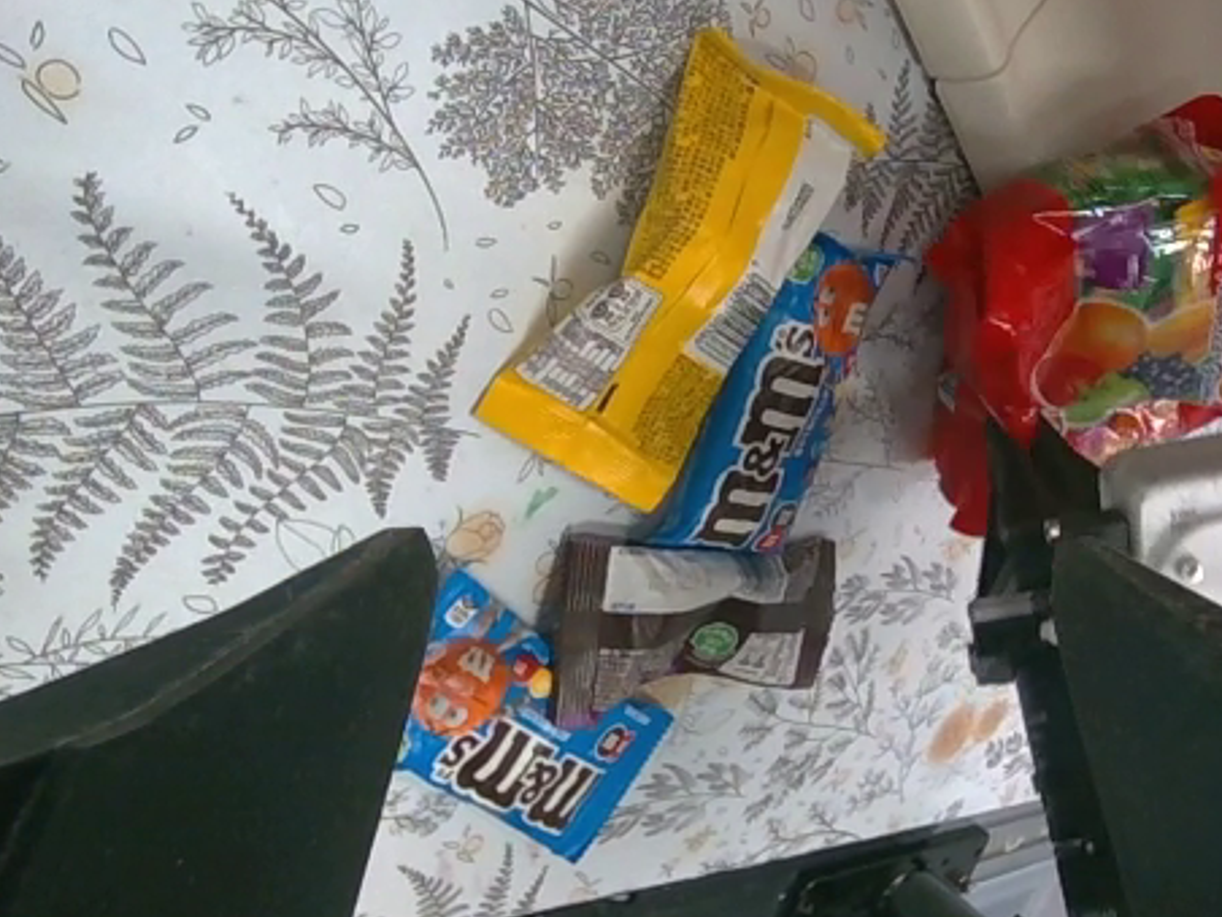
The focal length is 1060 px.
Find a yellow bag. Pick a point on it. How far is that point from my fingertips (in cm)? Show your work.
Where the fingertips would meet: pixel (739, 555), depth ≈ 14.9 cm
Yellow bag: pixel (612, 396), depth ≈ 30.8 cm
Ahead = object depth - fingertip depth = 30.8 - 14.9 = 15.9 cm
Right of the fingertips ≈ -3.8 cm
Down from the fingertips ≈ -2.7 cm
Straight-line distance = √(ahead² + right² + down²) = √(15.9² + (-3.8)² + (-2.7)²) = 16.6 cm
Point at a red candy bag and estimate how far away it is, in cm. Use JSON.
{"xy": [1109, 279], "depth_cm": 37.5}
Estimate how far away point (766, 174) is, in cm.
30.7
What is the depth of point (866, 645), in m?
0.499
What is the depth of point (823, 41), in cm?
33.3
